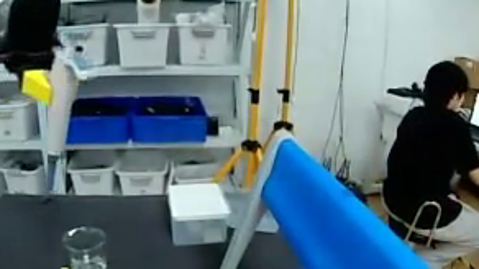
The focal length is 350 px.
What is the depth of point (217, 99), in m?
2.456
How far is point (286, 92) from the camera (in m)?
2.034
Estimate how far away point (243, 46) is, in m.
2.192
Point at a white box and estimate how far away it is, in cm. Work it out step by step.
Pixel: (143, 41)
Endpoints: (120, 45), (166, 45)
Apparent size = 166 - 120 = 46 px
Physical size: about 23.9 cm
Distance from the camera = focal length * physical size / apparent size = 350 * 23.9 / 46 = 181.8 cm
